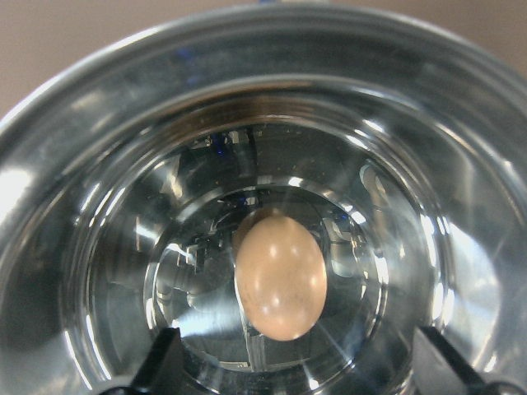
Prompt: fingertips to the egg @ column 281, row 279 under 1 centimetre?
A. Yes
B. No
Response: B.

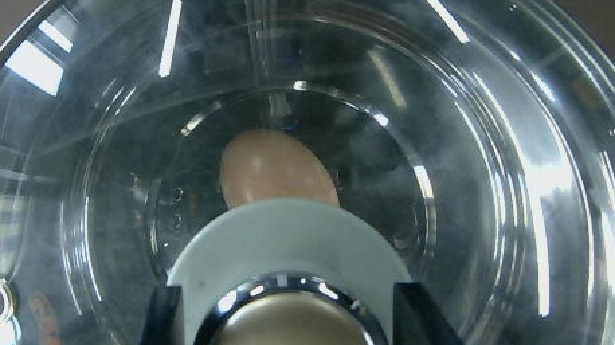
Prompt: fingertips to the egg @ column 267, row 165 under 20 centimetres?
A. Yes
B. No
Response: A.

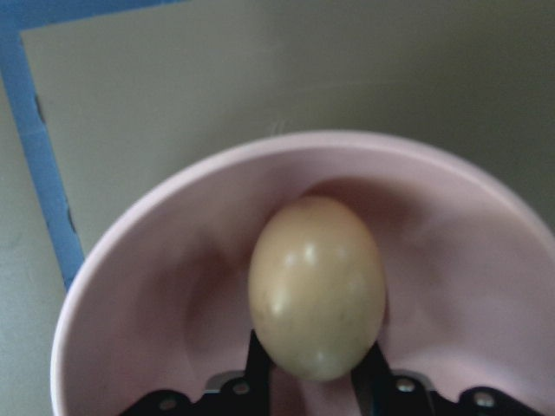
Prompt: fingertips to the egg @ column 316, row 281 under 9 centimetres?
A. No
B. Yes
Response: B.

